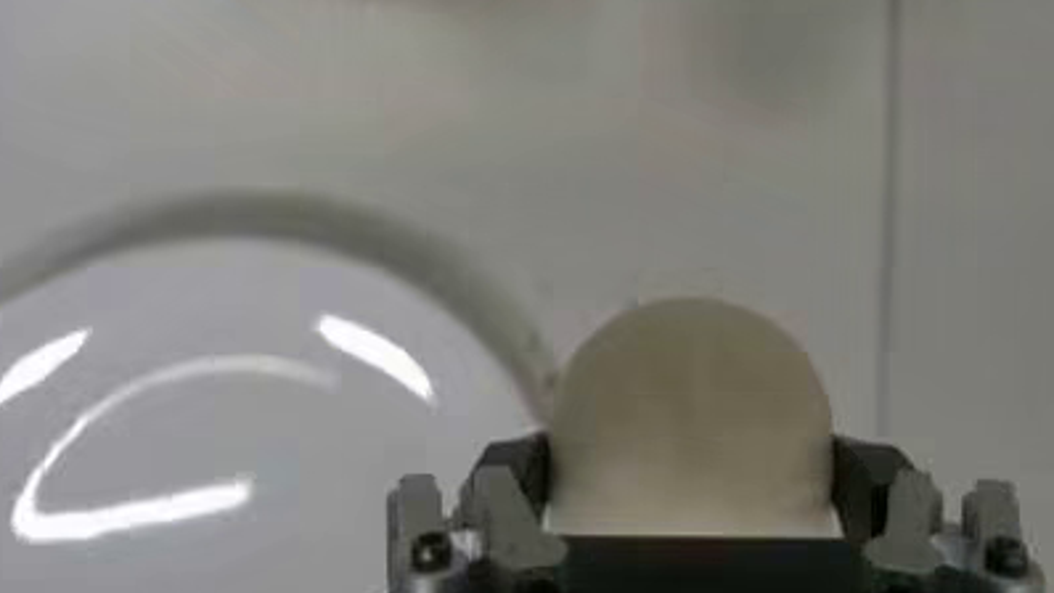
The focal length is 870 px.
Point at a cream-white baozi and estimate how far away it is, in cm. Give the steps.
Position in the image: (689, 411)
Endpoints: (552, 416), (830, 416)
Apparent size = 830 - 552 = 278 px
Real size ≈ 7.0 cm
Depth = focal length · real size / apparent size = 870 · 7.0 / 278 = 21.9 cm
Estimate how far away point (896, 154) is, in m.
0.500
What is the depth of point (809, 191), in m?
0.490
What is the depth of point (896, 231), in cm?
49.6
